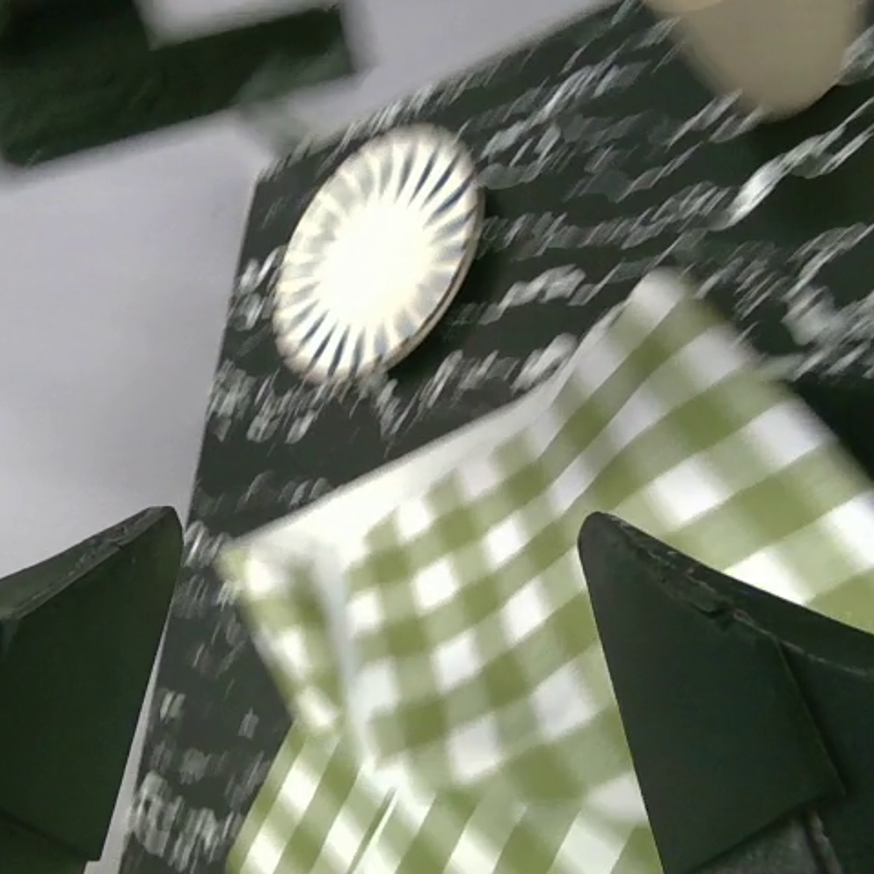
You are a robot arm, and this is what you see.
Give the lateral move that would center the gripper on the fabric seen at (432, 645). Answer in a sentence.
It comes to 25 mm to the right.
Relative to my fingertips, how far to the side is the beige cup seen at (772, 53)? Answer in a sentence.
I'd say 180 mm to the right.
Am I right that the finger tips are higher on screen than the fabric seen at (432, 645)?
Yes.
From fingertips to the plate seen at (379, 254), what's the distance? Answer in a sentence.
That's about 431 mm.
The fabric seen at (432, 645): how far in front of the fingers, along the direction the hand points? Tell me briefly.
Approx. 86 mm.
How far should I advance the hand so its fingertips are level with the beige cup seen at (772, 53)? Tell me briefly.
Still 271 mm.
